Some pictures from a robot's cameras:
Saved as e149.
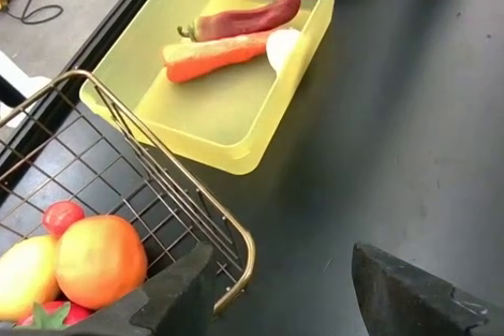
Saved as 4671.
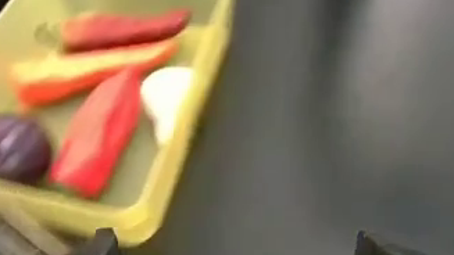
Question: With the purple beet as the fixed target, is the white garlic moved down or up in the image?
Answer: down

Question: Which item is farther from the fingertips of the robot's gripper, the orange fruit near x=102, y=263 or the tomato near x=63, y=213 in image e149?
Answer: tomato

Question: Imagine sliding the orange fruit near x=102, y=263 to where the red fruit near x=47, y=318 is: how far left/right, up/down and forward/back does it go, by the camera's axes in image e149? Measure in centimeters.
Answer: left by 3.6; down by 3.8; back by 1.0

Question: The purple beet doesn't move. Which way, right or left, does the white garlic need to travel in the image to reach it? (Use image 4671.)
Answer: left

